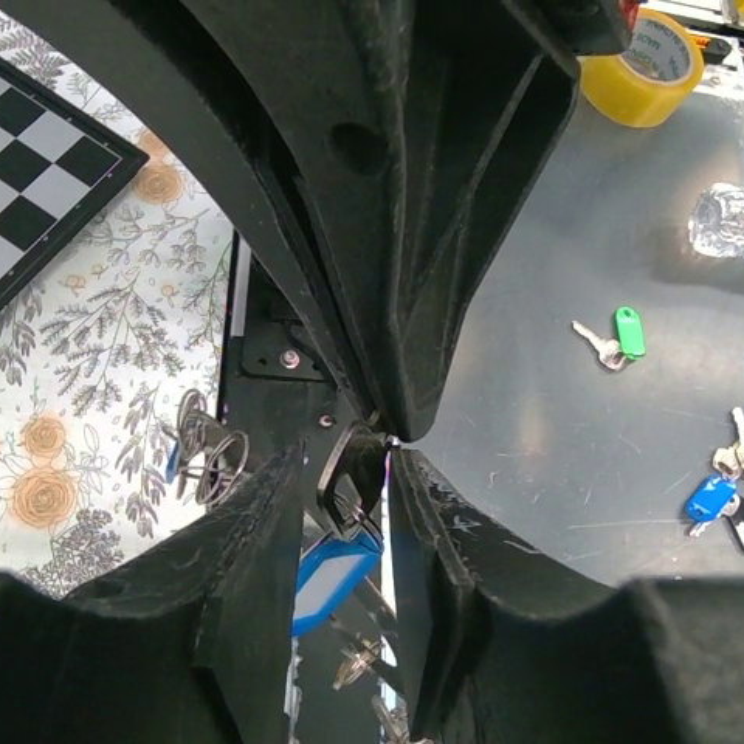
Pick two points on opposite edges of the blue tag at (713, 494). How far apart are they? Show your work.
Real size: about 4.3 cm
Opposite edges: (693, 520), (726, 479)
Apparent size = sqrt((726 - 693)^2 + (520 - 479)^2) = 53 px
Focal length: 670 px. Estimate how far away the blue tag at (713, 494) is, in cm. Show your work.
Depth = focal length * real size / apparent size = 670 * 4.3 / 53 = 54.4 cm
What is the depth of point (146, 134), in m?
0.551
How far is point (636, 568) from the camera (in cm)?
50.2
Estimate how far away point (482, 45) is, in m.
0.106
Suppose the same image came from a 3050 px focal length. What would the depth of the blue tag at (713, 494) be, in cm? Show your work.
Depth = focal length * real size / apparent size = 3050 * 4.3 / 53 = 247.5 cm
